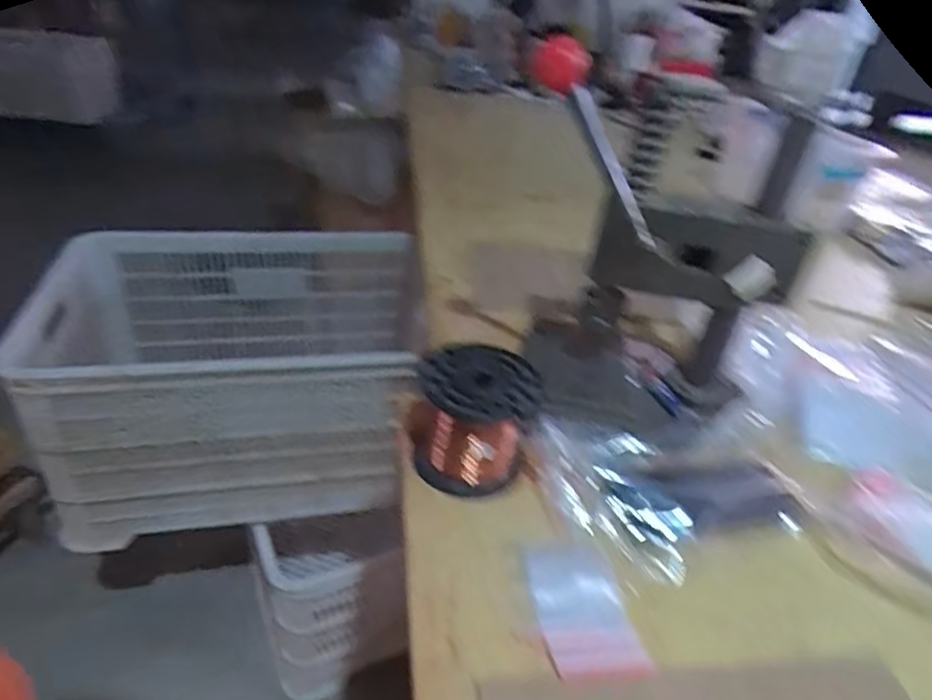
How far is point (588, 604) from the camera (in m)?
0.415
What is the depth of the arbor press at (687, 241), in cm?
52.2
